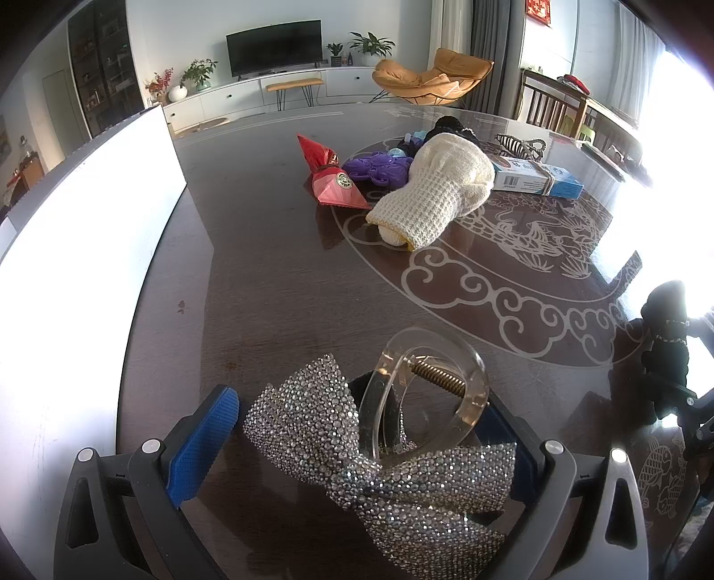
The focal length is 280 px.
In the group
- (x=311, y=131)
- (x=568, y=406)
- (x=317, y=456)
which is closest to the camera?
(x=317, y=456)

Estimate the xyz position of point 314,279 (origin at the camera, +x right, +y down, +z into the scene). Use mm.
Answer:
(-20, -16, 158)

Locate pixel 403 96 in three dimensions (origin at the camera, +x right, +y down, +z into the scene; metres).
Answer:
(0.353, -1.392, 1.391)

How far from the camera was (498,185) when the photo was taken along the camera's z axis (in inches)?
7.90

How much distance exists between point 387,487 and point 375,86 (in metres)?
2.906

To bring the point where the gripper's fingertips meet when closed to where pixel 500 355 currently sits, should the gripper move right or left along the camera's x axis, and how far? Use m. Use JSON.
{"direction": "right", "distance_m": 0.075}

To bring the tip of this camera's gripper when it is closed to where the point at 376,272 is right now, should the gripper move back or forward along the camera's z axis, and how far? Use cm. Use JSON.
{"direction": "forward", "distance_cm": 2.9}

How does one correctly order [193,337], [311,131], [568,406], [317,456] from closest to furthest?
1. [317,456]
2. [568,406]
3. [193,337]
4. [311,131]

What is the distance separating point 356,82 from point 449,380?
9.228 ft

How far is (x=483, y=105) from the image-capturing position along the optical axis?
2025 millimetres

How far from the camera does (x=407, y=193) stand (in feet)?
0.553

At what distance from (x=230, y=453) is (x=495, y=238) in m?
0.205

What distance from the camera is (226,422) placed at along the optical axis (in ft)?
0.323

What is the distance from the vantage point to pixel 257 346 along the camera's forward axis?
136 mm

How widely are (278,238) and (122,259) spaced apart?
0.116 metres

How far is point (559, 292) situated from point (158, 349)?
0.254 metres

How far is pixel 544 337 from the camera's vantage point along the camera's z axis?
0.125 m

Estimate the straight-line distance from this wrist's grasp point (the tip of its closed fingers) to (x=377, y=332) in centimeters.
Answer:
2.7

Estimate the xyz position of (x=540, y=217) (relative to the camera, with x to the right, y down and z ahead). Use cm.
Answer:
(16.6, -7.8, 18.8)

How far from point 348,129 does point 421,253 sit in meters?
0.243

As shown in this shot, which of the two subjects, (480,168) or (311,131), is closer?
(480,168)

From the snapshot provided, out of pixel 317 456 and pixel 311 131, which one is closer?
pixel 317 456

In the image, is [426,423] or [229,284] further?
[229,284]

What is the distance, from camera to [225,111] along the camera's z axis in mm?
1877

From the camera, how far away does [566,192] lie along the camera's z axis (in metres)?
0.204

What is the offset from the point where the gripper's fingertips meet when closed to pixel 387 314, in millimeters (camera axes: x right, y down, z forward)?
(20, -31, 12)

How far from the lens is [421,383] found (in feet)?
0.395
